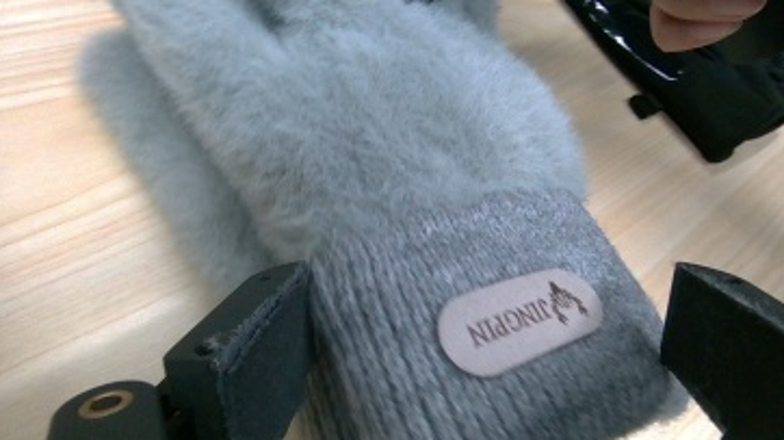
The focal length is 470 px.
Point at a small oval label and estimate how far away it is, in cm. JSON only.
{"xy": [523, 317], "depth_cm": 9.3}
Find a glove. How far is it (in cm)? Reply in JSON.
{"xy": [380, 133], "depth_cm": 11.8}
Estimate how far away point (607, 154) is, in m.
0.22
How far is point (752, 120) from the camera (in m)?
0.25
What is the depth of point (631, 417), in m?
0.09
